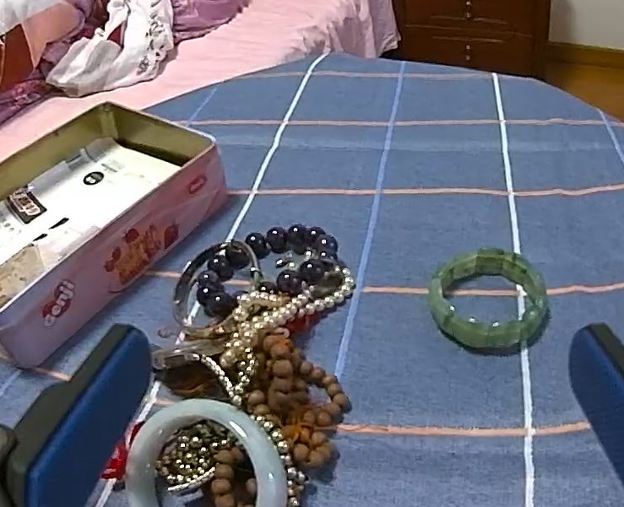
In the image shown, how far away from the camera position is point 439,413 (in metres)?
0.23

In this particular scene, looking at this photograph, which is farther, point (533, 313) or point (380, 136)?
point (380, 136)

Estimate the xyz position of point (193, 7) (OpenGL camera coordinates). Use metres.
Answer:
(-0.290, 0.571, -1.103)

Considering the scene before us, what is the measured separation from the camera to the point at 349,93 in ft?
1.50

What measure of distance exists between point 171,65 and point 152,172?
0.71 metres

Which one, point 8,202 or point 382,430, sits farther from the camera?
point 8,202

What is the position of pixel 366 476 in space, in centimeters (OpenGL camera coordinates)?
(2.2, -9.7, -20.8)

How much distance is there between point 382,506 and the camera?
0.20 metres

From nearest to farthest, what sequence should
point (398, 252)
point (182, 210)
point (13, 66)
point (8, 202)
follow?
point (398, 252), point (182, 210), point (8, 202), point (13, 66)

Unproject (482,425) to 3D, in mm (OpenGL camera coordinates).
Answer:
(75, -80, -217)

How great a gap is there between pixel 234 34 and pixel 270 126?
796 mm

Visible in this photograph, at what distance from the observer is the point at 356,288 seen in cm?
29.3

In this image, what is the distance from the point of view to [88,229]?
35.6cm

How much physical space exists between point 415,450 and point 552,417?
0.06 metres

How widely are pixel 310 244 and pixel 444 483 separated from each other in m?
0.16

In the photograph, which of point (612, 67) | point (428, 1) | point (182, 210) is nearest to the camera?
point (182, 210)

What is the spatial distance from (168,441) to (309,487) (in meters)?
0.06

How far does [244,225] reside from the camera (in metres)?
0.35

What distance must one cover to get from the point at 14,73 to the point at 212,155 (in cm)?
81.4

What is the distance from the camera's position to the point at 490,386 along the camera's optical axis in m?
0.23

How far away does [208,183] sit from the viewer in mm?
348

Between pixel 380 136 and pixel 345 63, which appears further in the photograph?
pixel 345 63

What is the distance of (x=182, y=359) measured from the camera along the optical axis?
0.777 feet
